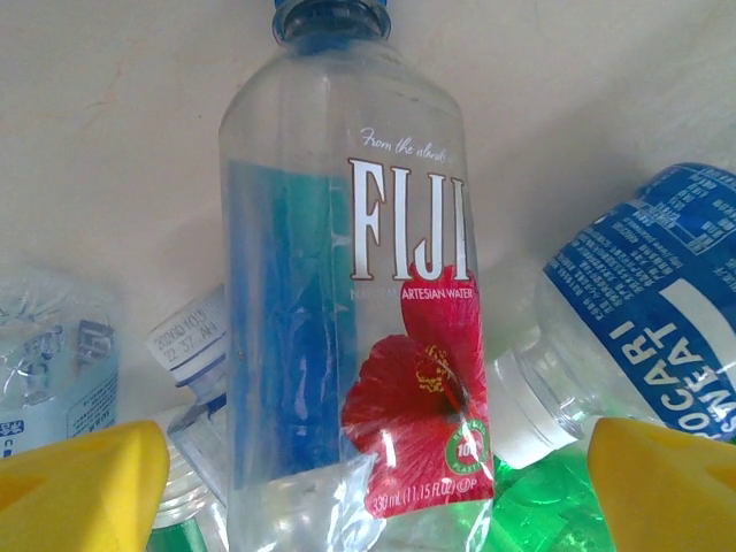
**To crop the Fiji bottle seen at 345,288 out of this picture while leaving the Pocari Sweat bottle seen at 656,311 in, which edge, right or left, should the crop come from? Return JSON.**
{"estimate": "left"}

**If a tracker's offset is estimated x minus true x (rightward positive), and it put the estimate on the Pocari Sweat bottle seen at 656,311 when the truth was the Fiji bottle seen at 345,288, is the offset positive or negative? Return JSON.**
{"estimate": "positive"}

